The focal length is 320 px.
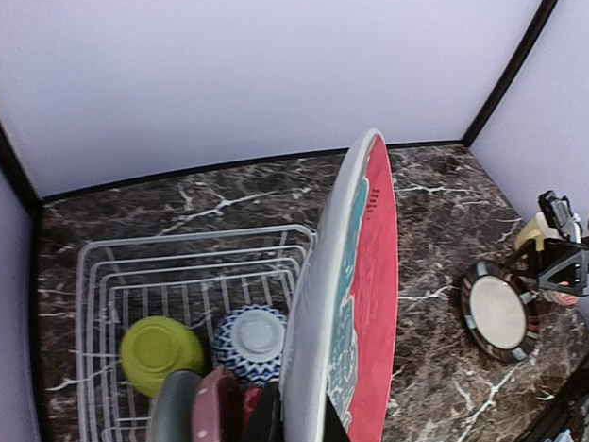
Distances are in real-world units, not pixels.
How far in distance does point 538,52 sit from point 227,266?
96.0 cm

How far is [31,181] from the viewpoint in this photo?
0.478 metres

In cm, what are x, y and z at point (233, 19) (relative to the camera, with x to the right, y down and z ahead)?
(-9.1, -30.7, 42.1)

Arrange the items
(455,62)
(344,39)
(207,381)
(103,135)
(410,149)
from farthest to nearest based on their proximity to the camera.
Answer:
(410,149) → (455,62) → (344,39) → (103,135) → (207,381)

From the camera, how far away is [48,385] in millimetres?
323

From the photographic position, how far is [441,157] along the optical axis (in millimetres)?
821

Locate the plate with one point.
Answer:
(356, 307)

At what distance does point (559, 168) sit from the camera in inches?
26.35

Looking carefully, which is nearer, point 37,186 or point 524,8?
point 37,186

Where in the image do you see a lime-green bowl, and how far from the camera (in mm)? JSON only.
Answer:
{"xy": [160, 351], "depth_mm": 336}

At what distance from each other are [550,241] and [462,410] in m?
0.309

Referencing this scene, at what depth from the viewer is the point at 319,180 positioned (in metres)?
0.663

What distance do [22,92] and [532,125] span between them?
1.164 meters

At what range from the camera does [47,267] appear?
426mm

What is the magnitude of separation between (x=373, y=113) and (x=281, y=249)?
397 mm

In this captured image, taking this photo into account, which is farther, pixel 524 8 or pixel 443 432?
pixel 524 8

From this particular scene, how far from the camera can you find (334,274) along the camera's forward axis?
68 millimetres

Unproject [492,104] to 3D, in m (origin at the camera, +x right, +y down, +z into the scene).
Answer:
(0.603, -0.353, 0.816)

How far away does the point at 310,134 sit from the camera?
2.267 feet
